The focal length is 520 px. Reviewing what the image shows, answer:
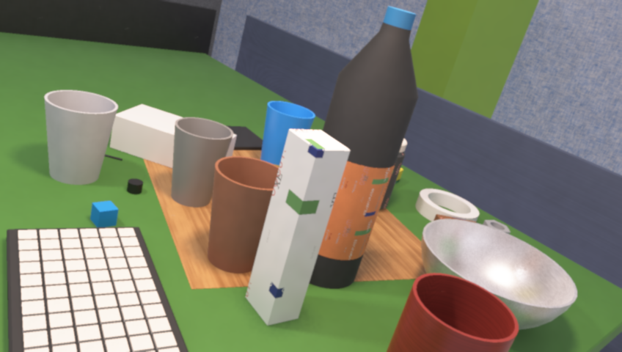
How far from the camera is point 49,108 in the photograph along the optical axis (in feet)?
2.05

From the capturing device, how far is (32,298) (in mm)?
441

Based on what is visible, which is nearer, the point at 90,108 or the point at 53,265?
the point at 53,265

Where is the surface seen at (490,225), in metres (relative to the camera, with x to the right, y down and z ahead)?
(0.295, 0.081, 0.862)

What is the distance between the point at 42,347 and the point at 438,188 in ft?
2.56

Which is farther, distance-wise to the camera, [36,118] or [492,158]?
[492,158]

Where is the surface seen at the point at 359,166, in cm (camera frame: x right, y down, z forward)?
(5.1, -1.0, 54.6)

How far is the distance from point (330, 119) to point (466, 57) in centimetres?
160.8

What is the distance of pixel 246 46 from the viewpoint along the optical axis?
66.17 inches

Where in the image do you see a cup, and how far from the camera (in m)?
(239, 211), 0.543 m

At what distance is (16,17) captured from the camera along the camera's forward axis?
1.23m

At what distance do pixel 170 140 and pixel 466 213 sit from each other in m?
0.51

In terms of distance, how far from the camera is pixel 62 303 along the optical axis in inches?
17.53

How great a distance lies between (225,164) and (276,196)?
0.11m

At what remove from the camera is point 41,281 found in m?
0.46

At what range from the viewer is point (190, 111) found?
1.06m

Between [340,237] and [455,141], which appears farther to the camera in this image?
[455,141]

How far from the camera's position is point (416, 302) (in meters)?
0.43

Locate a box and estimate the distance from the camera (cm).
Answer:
[295, 224], 47.4 cm
